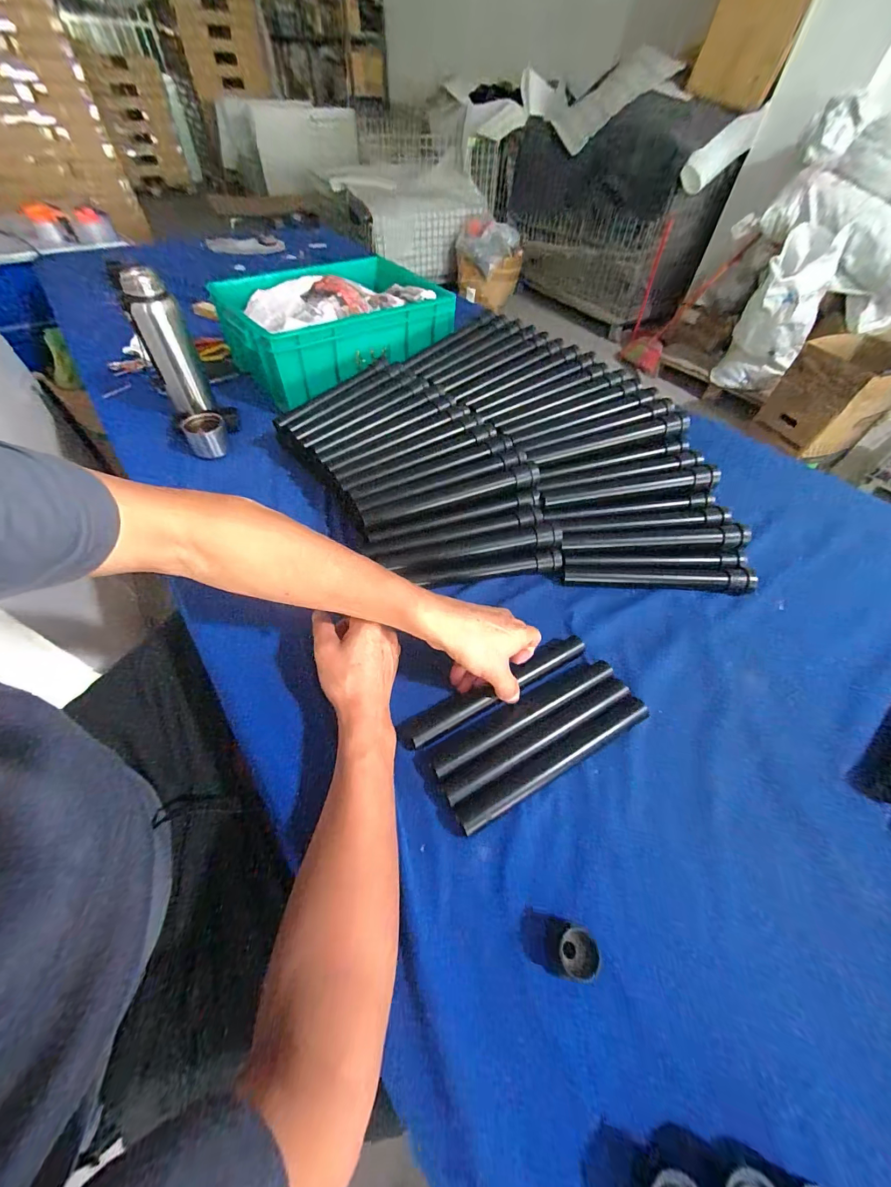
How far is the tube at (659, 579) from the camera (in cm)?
51.5
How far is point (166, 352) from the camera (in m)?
0.63
